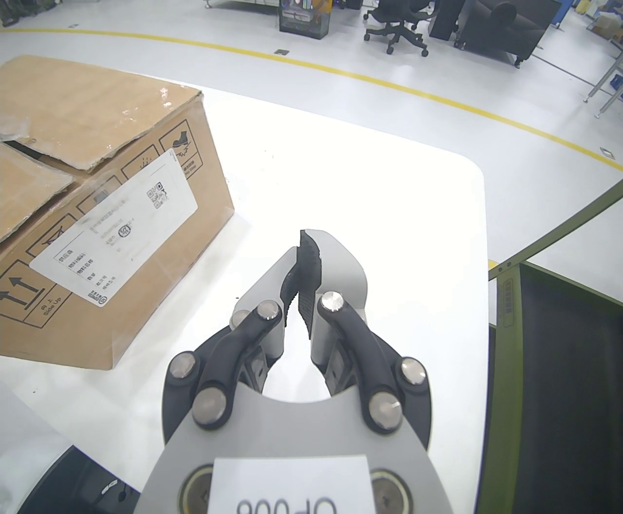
How much does the white label measure along its longest side in inches? Number only.
=> 5.0
Quick one: depth of the white label in inches? Number only.
=> 6.9
